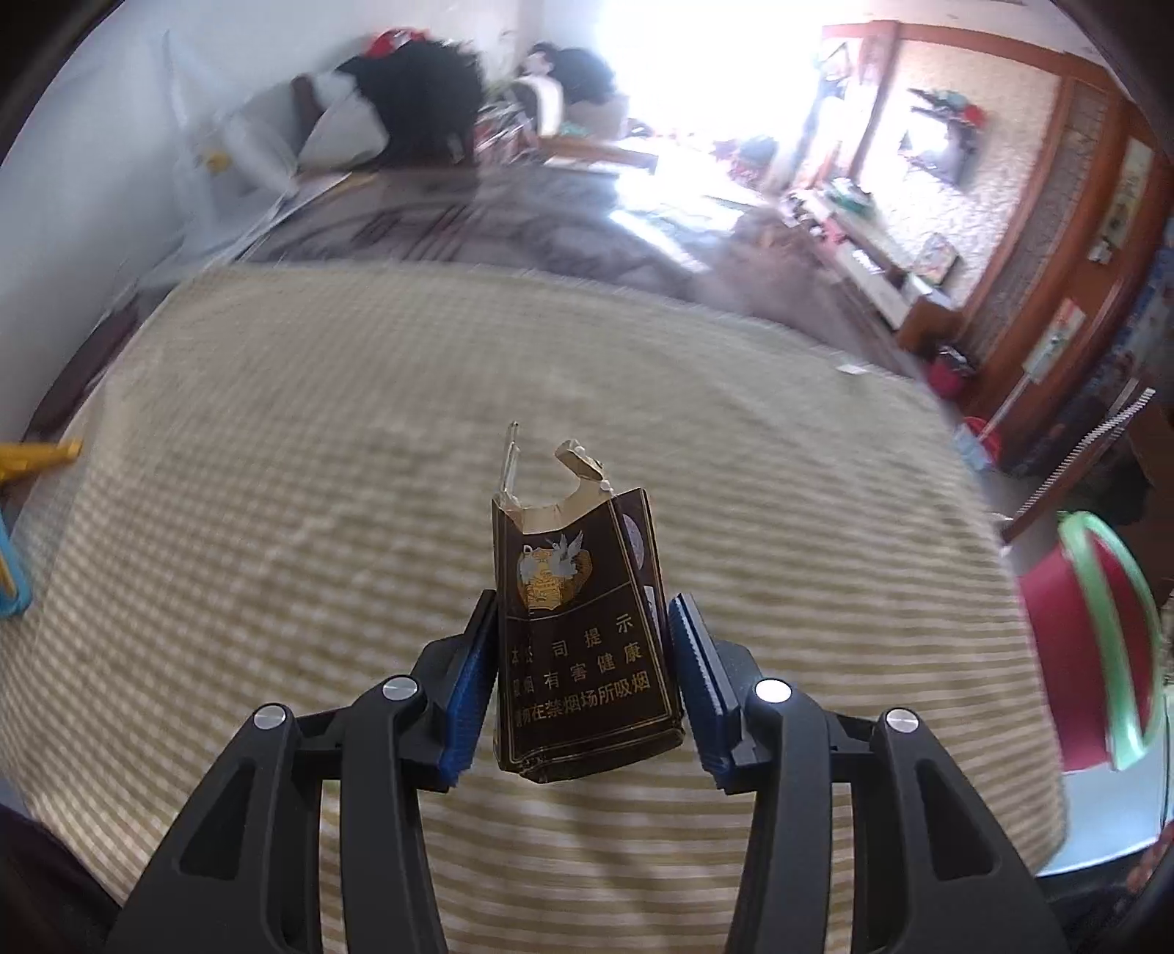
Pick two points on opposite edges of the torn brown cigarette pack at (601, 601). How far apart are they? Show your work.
True size: about 4.2 cm
Endpoints: (497, 603), (666, 600)
Apparent size = sqrt((666 - 497)^2 + (603 - 600)^2) = 169 px
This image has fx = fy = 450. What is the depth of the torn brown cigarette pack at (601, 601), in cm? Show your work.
Depth = focal length * true size / apparent size = 450 * 4.2 / 169 = 11.2 cm
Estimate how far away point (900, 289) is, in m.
2.017
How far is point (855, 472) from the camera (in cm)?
25.7
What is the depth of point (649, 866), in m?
0.124
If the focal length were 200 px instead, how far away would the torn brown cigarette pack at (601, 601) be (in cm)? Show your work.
Depth = focal length * true size / apparent size = 200 * 4.2 / 169 = 5.0 cm
